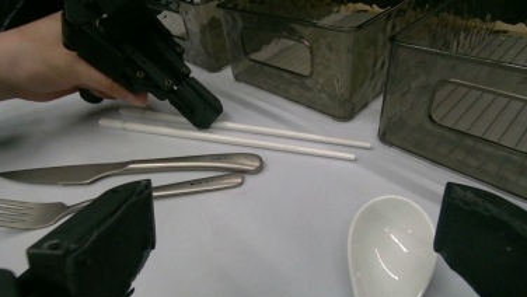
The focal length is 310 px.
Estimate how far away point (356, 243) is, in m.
0.158
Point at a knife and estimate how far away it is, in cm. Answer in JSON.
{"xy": [241, 163], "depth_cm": 22.7}
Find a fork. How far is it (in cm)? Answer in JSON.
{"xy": [14, 213], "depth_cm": 22.0}
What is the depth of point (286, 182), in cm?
21.3
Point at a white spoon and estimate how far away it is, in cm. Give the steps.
Pixel: (393, 255)
Endpoints: (349, 266), (433, 266)
Size in pixels = 433 - 349 = 84 px
Real size: about 3.8 cm
Depth = focal length * real size / size in pixels = 310 * 3.8 / 84 = 14.0 cm
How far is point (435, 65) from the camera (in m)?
0.171
